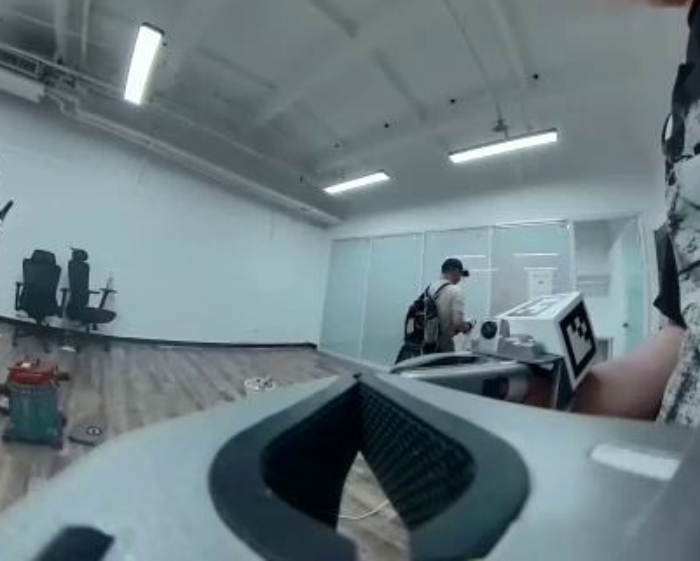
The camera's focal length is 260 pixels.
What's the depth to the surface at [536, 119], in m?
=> 2.69 m.
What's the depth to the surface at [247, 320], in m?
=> 4.64 m.
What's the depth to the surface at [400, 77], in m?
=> 2.70 m.
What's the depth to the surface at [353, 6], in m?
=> 1.83 m.
